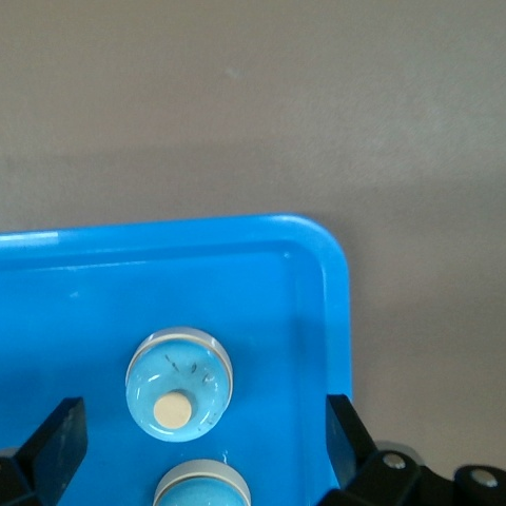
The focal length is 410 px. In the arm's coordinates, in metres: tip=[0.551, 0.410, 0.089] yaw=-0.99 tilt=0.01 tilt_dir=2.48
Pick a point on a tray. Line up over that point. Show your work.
Tray: at (41, 316)
Spot straight below the gripper: (214, 338)
Offset right in the image ≈ -0.107 m
Offset up in the image ≈ 0.013 m
Image right, in the arm's axes = (cos(yaw), sin(yaw)) = (cos(-0.99), sin(-0.99)) = (0.549, -0.836)
Image up, in the arm's axes = (-sin(yaw), cos(yaw)) = (0.836, 0.549)
Move = offset right · image right + offset up · image up = -0.107 · (0.549, -0.836) + 0.013 · (0.836, 0.549) = (-0.048, 0.097) m
New position = tip + move = (0.551, 0.410) + (-0.048, 0.097) = (0.503, 0.507) m
Length of the move = √((-0.048)² + 0.097²) = 0.108 m
Lined up before the move (within 0.02 m)? 0.108 ≥ 0.02, so no
